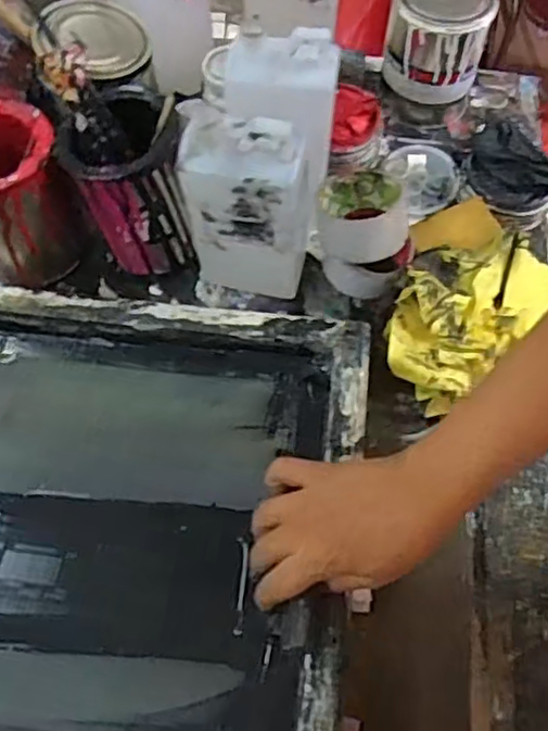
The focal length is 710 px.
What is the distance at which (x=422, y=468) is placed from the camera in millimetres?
471

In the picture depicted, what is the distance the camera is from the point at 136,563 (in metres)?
0.604

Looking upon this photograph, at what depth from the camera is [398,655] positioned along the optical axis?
895mm

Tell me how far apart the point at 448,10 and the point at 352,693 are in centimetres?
78.0

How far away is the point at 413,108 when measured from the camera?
82.0cm

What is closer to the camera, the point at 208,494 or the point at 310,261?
the point at 208,494

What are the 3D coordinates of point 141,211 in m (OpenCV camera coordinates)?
(-0.116, -0.136, 0.622)

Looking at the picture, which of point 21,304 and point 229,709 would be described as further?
point 21,304

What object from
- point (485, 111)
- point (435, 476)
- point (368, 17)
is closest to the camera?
point (435, 476)

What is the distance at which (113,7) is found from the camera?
0.673m

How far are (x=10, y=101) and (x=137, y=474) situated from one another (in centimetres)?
35.8

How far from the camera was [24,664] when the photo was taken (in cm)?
57.0

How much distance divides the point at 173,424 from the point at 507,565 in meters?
0.316

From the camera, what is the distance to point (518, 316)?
2.089 feet

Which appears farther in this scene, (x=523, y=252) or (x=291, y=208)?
(x=523, y=252)

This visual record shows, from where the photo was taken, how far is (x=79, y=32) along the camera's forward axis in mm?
651

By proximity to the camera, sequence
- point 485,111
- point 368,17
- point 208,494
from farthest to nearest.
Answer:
point 368,17, point 485,111, point 208,494

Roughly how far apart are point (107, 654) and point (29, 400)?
235 mm

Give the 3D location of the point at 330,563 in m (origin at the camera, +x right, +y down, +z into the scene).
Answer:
(0.037, 0.129, 0.478)

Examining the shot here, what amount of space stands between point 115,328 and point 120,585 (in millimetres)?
227

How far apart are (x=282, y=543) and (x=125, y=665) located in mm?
171

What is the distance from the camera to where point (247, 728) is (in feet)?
1.765

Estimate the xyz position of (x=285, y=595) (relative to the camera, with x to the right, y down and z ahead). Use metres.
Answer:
(0.009, 0.155, 0.495)
